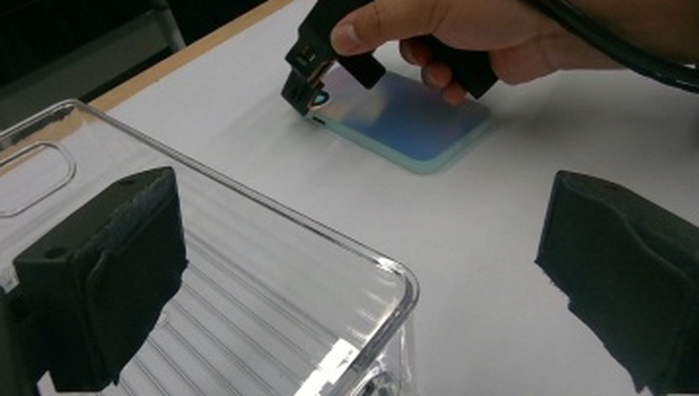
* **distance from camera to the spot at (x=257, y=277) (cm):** 22.3
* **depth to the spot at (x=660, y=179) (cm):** 23.2
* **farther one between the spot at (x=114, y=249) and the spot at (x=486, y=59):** spot at (x=486, y=59)
